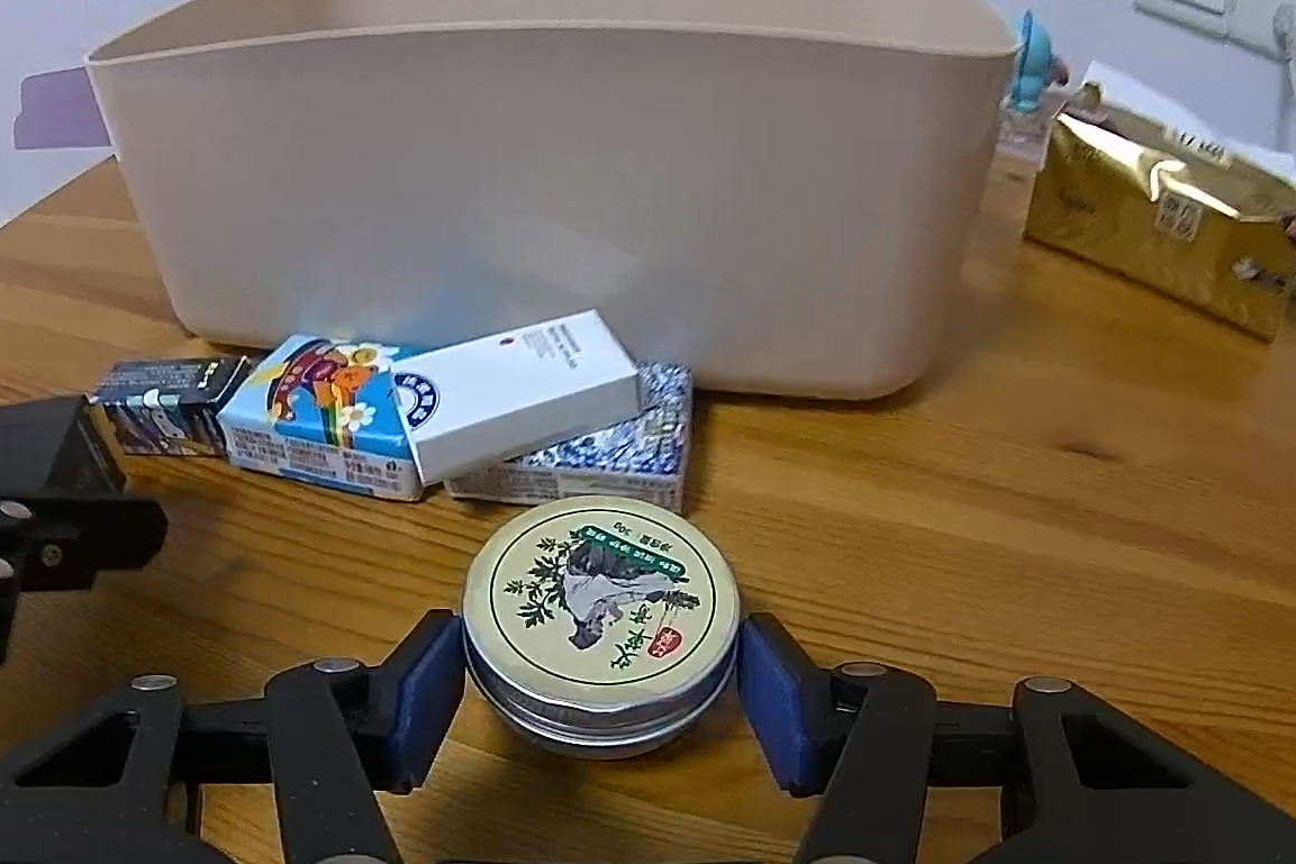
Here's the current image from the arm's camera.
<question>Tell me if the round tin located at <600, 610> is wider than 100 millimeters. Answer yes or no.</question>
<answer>No.</answer>
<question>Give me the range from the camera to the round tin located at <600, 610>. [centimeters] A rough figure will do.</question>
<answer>14 centimeters.</answer>
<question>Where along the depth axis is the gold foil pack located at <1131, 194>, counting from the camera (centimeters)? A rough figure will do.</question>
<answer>30 centimeters.</answer>
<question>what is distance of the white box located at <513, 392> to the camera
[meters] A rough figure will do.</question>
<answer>0.21 meters.</answer>
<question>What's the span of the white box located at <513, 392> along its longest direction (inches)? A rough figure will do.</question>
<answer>2 inches.</answer>
